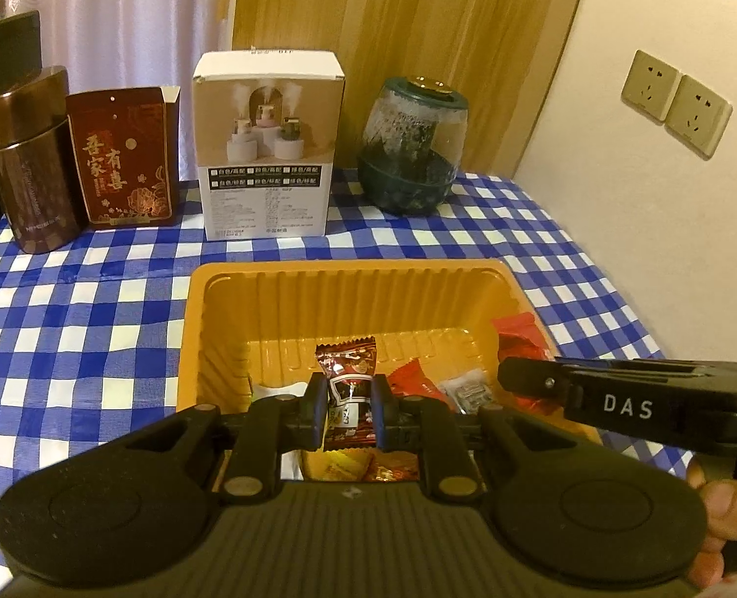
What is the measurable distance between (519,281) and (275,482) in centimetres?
41.4

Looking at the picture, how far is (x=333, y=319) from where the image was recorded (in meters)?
0.303

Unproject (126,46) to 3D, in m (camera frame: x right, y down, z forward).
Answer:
(-0.773, -0.821, 0.774)

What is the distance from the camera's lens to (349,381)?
0.499 feet

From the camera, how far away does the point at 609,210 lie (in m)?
0.457

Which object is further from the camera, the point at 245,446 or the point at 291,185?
the point at 291,185

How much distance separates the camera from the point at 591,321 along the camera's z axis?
15.71 inches

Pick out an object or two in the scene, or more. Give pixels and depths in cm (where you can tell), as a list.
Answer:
- orange plastic tray (223, 296): 25.9 cm
- dark brown wrapped candy (349, 375): 15.4 cm
- white carton (268, 149): 30.6 cm
- red snack packet (515, 333): 18.7 cm
- green-lidded glass jar (412, 144)
- brown tin (27, 164)

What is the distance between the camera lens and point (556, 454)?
6.6 centimetres

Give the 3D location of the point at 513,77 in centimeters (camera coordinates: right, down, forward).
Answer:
(23.4, -34.8, 46.9)

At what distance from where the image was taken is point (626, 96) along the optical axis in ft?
1.214

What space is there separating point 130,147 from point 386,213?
31.2 centimetres

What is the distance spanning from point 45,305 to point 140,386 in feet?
0.494

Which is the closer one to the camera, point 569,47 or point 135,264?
point 135,264

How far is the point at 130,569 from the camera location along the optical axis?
0.033m

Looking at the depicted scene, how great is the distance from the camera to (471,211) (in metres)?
0.508

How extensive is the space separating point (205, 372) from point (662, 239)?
0.549 meters

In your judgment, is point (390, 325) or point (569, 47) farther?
point (569, 47)
